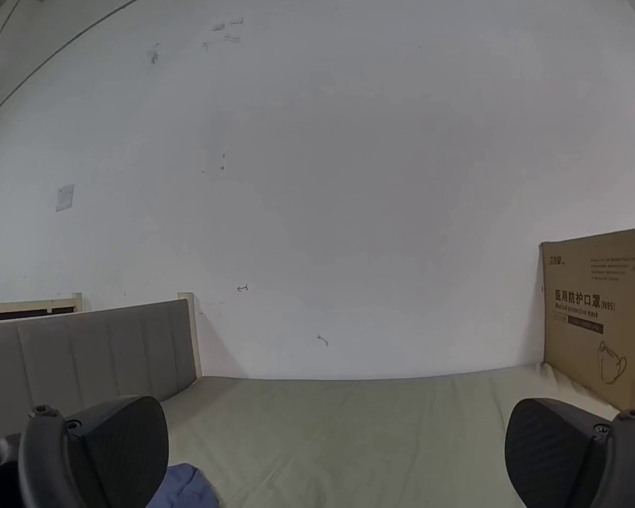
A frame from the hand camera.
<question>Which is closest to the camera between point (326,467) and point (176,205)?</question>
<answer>Point (326,467).</answer>
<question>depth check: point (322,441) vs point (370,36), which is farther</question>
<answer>Point (370,36).</answer>
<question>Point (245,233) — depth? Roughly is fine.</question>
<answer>1.3 m.</answer>
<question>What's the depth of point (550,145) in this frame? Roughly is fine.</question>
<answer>1.0 m.</answer>
